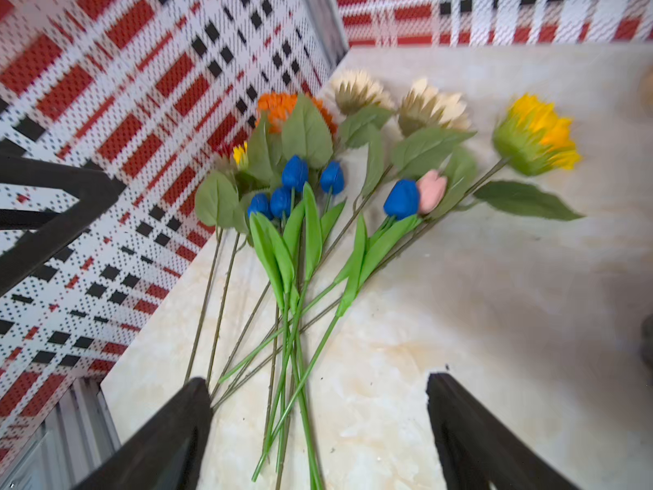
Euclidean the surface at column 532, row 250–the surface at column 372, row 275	152 millimeters.
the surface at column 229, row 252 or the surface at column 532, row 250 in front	The surface at column 532, row 250.
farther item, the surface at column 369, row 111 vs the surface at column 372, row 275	The surface at column 369, row 111.
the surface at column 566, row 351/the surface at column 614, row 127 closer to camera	The surface at column 566, row 351.
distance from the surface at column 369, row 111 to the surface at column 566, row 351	320 millimeters.
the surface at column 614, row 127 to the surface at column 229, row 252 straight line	483 millimeters.
